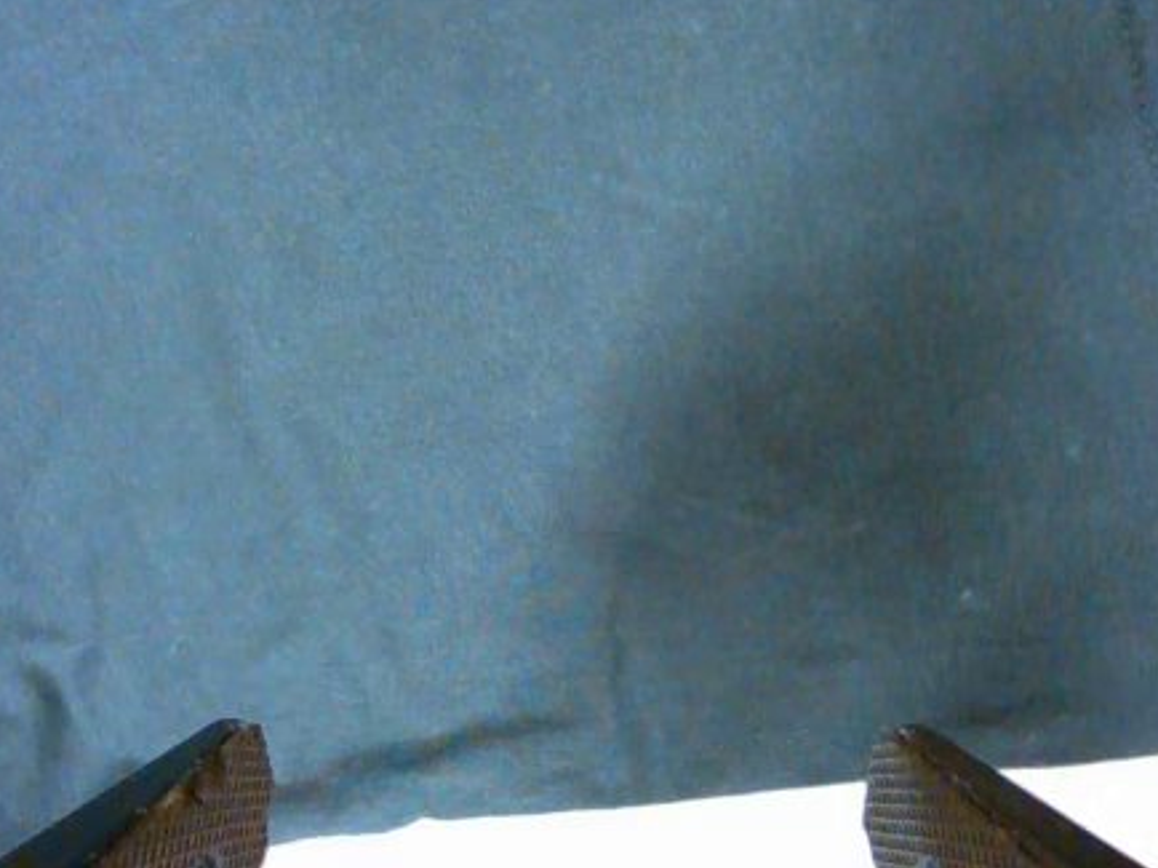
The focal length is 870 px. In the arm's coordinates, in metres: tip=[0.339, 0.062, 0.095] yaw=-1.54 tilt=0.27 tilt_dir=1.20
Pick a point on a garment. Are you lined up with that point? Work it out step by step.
Garment: at (577, 388)
Spot straight below the gripper: (683, 467)
Offset right in the image ≈ -0.024 m
Offset up in the image ≈ 0.016 m
Image right, in the arm's axes = (cos(yaw), sin(yaw)) = (cos(-1.54), sin(-1.54)) = (0.031, -1.000)
Image up, in the arm's axes = (-sin(yaw), cos(yaw)) = (1.000, 0.031)
Move = offset right · image right + offset up · image up = -0.024 · (0.031, -1.000) + 0.016 · (1.000, 0.031) = (0.015, 0.024) m
Target = tip + move = (0.339, 0.062) + (0.015, 0.024) = (0.354, 0.086) m
Distance to move = √(0.015² + 0.024²) = 0.028 m
Lined up (within 0.02 m)? 0.028 ≥ 0.02, so no
